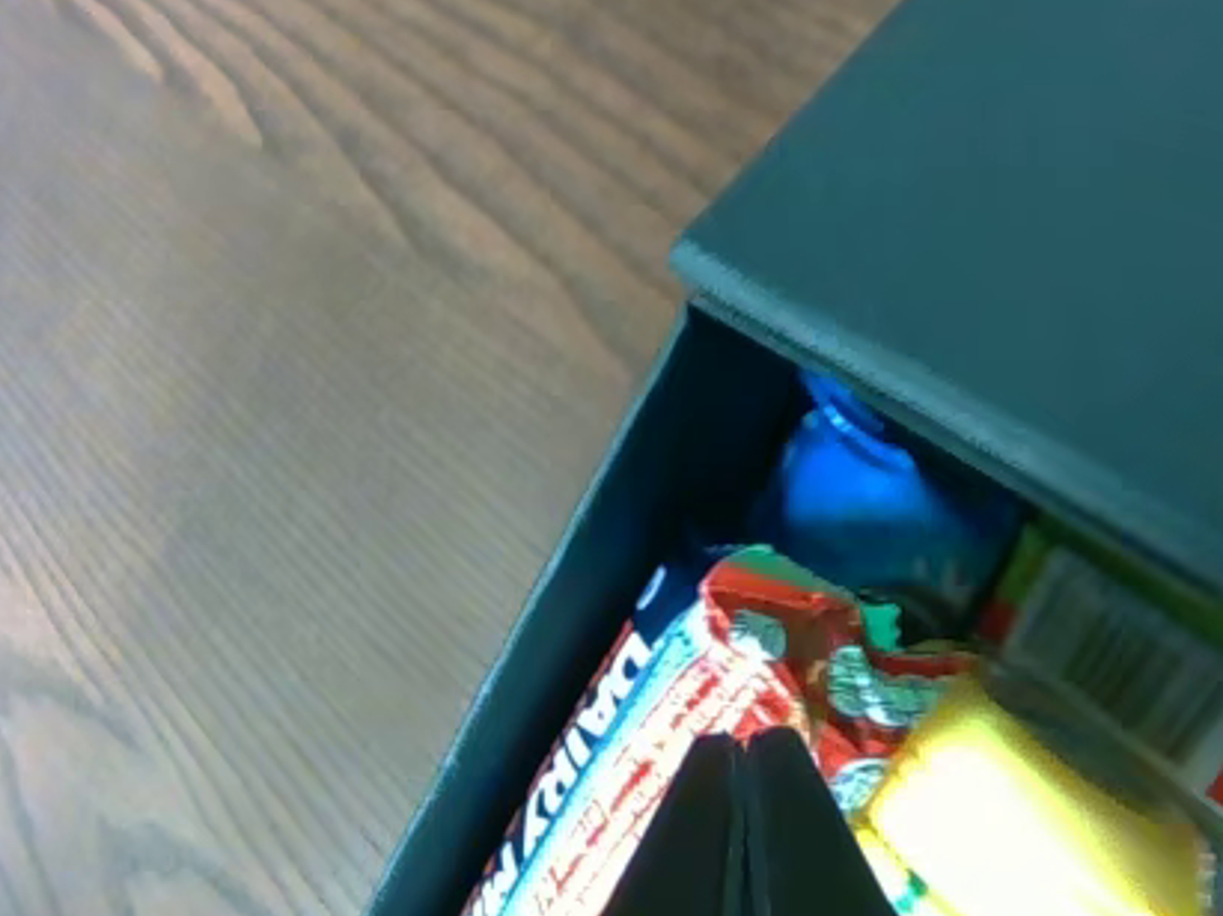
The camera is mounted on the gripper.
Horizontal centring check: should the lid move left or right, with the camera held still?
left
The lid won't move. To reach it, does the barcode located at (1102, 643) go up or down in the image?
up
In terms of width, is the barcode larger than 3 centimeters? Yes or no?
No
